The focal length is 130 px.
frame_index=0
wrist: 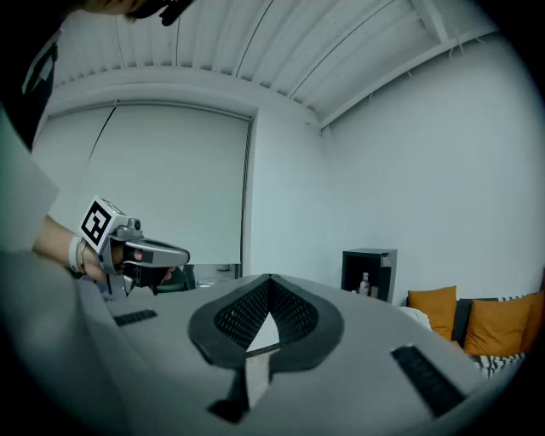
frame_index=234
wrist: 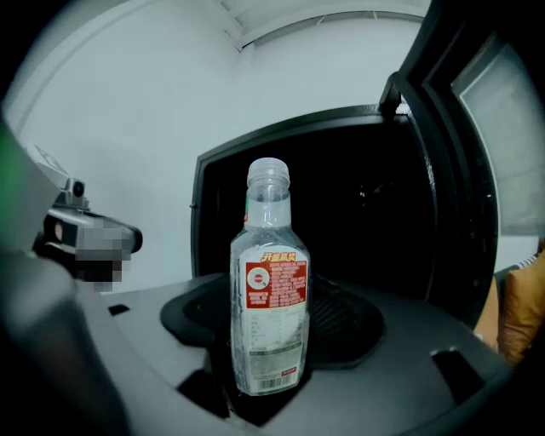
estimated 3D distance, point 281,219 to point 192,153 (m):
0.69
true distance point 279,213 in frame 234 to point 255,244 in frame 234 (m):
0.03
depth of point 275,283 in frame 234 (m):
0.07
